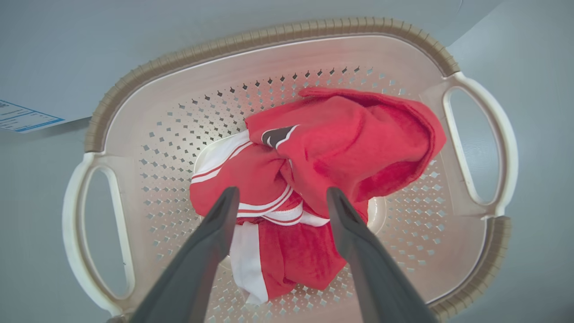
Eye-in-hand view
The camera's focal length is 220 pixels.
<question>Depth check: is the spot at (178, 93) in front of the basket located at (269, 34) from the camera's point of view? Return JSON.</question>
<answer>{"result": false}</answer>
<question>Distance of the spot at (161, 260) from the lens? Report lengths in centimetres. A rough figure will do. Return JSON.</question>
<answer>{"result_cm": 19}</answer>
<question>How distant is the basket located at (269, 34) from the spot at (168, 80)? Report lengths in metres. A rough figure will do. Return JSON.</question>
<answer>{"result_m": 0.08}</answer>
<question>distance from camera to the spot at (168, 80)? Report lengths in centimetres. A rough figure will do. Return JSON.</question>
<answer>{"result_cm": 16}</answer>
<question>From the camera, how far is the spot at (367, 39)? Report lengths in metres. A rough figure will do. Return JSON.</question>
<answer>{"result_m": 0.16}</answer>
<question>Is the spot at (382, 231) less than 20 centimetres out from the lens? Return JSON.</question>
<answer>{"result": false}</answer>
